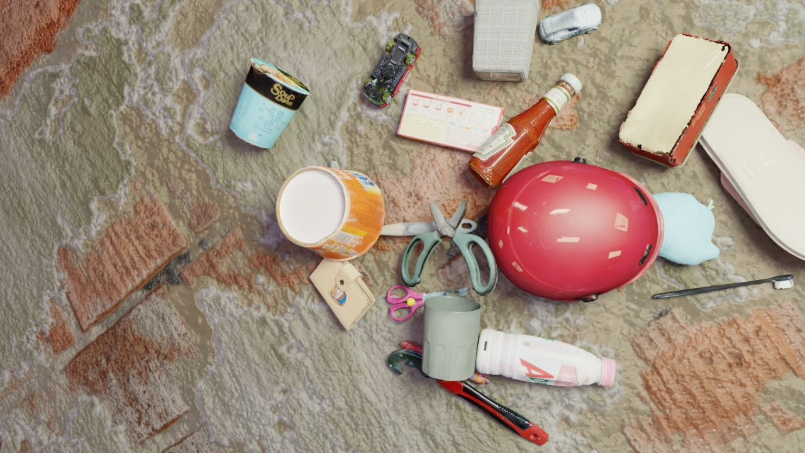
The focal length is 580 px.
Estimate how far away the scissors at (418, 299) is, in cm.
92.9
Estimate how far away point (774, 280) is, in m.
0.806
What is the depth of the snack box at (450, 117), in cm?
91.4
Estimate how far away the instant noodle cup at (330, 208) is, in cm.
88.8
